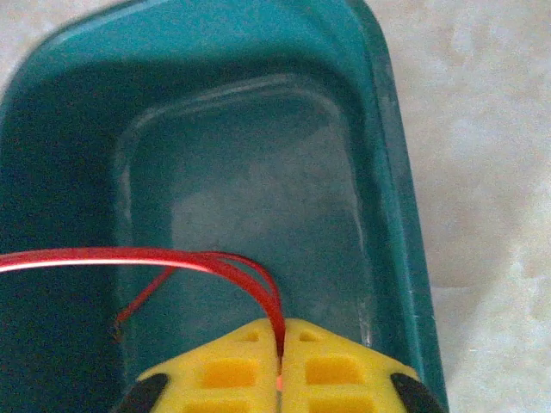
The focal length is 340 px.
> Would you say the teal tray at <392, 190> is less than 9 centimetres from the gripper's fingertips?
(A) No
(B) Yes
B
